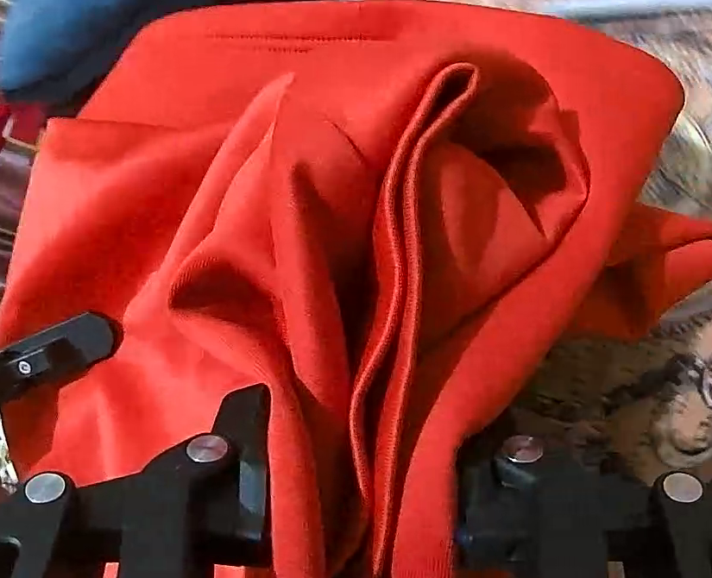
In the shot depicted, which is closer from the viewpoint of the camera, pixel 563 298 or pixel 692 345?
pixel 563 298

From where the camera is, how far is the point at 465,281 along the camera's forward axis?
96 mm

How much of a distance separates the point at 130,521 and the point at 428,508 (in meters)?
0.045

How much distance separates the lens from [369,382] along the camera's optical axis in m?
0.092

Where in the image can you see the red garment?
(337, 182)

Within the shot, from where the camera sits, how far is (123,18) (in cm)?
25.1

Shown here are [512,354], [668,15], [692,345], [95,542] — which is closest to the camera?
[95,542]

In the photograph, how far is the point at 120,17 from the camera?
248 mm

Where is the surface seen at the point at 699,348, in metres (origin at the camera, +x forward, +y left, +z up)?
(0.152, -0.115, -0.024)

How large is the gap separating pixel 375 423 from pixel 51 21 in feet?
0.989

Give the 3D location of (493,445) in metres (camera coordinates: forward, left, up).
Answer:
(0.087, -0.023, -0.027)

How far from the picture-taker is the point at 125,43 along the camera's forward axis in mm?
269

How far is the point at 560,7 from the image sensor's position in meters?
0.199

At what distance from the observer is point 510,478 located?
0.079m

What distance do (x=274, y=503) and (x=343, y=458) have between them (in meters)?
0.017

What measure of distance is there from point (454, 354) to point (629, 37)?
0.178 m

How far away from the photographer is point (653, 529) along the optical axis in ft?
0.218

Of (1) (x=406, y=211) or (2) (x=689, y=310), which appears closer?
(1) (x=406, y=211)
